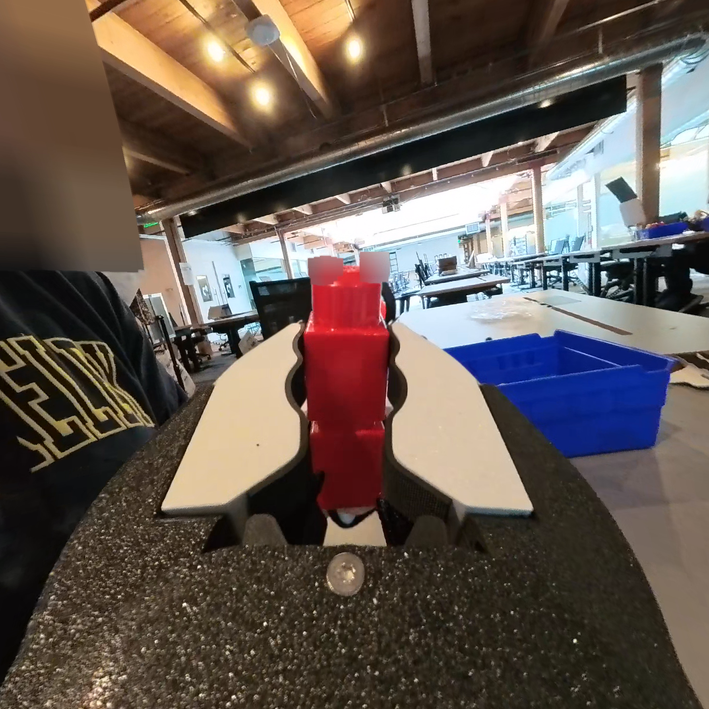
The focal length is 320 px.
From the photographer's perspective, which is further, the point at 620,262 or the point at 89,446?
the point at 620,262

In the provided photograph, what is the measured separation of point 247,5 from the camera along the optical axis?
235.0cm

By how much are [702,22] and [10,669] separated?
6.172 meters

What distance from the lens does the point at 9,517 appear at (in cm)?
16.3

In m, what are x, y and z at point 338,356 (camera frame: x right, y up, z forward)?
(-0.006, -0.001, 0.117)

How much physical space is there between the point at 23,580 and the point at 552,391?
426 mm

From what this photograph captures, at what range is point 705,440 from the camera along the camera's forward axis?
0.364 meters

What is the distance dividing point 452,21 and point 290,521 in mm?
4891

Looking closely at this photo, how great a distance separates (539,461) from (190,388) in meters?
3.109

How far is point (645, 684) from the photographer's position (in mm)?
42

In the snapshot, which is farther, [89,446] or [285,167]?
[285,167]

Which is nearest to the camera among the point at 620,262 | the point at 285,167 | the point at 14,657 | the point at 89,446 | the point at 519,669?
the point at 519,669

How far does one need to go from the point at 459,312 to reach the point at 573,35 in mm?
4566

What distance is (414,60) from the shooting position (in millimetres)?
3790

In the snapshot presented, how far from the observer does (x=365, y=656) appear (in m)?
0.041

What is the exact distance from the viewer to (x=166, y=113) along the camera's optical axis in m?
3.727

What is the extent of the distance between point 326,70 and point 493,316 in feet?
13.542

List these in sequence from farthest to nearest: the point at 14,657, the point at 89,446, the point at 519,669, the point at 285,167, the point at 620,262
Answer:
the point at 285,167
the point at 620,262
the point at 89,446
the point at 14,657
the point at 519,669

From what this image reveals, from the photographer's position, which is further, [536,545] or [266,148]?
[266,148]

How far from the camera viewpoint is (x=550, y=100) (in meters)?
4.255

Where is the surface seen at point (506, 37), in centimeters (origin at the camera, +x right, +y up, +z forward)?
(174.7, 365.9, 374.4)

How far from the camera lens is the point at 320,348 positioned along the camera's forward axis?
0.381 ft

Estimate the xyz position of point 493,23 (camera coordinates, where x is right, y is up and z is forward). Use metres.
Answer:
(1.489, 3.580, 3.501)
